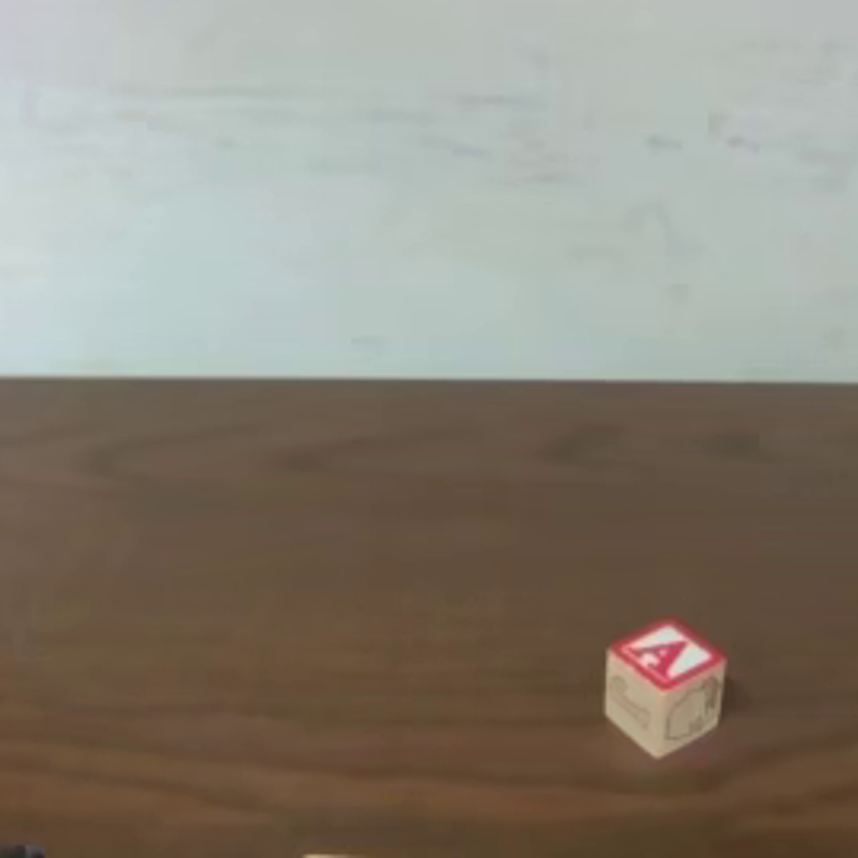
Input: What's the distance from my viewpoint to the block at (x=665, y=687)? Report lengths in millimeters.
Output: ~339 mm
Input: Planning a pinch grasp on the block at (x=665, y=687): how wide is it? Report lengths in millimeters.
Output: ~40 mm
